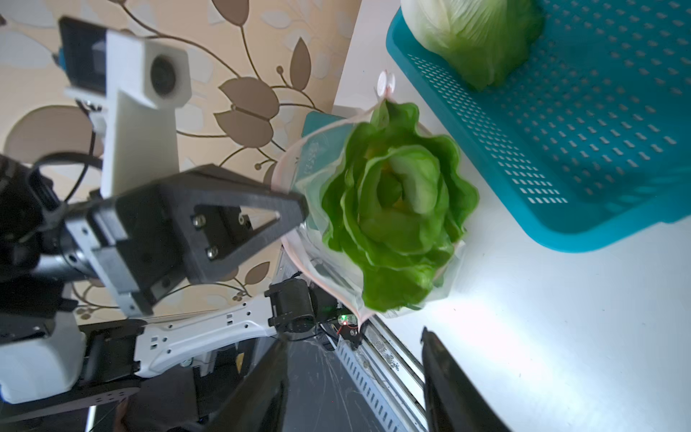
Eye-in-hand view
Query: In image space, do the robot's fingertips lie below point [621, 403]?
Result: No
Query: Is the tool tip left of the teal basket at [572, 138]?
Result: Yes
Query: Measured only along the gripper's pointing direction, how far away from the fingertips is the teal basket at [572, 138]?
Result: Approx. 204 millimeters
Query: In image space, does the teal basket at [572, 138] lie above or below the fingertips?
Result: Above
